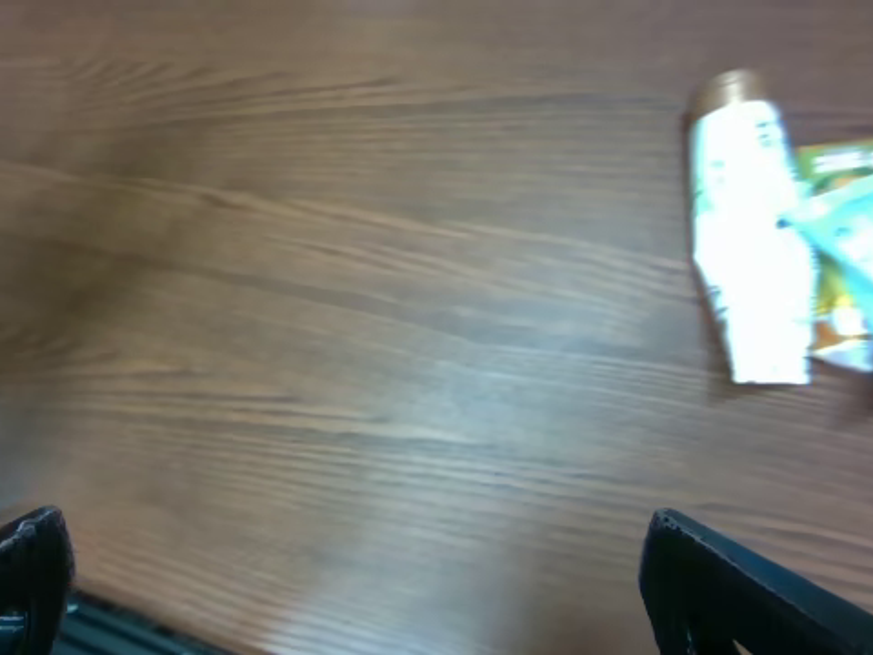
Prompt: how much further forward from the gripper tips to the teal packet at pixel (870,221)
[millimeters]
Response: 261

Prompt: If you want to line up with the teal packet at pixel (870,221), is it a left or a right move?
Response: right

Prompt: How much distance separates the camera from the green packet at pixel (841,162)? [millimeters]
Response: 368

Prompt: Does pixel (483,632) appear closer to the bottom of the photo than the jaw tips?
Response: yes

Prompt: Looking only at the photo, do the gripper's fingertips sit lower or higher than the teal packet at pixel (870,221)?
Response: lower

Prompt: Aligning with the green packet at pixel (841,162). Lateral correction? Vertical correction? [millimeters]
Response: 305 to the right, 11 up

